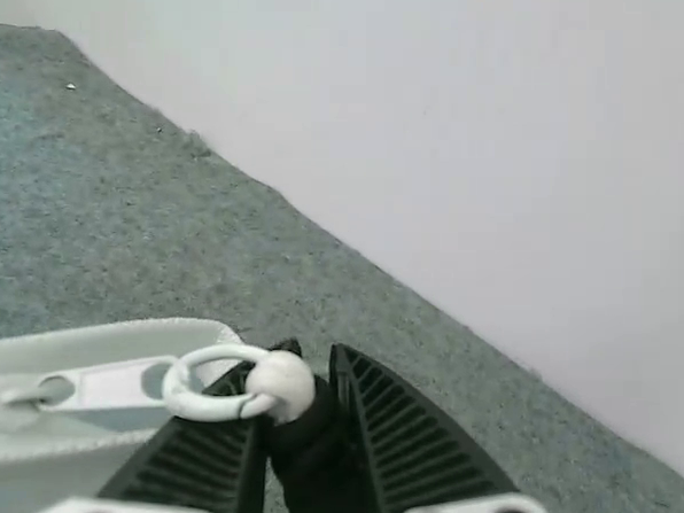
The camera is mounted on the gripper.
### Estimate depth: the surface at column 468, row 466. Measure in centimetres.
Roughly 8.6 centimetres from the viewpoint.

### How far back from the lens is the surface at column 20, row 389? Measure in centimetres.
12.6 centimetres from the camera.

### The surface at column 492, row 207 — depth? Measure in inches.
16.1 inches, roughly.

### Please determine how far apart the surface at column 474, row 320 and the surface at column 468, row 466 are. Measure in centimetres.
39.2 centimetres

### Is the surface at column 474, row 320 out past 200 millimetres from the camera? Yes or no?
yes

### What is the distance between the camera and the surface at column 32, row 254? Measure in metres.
Somewhere near 0.376 metres.

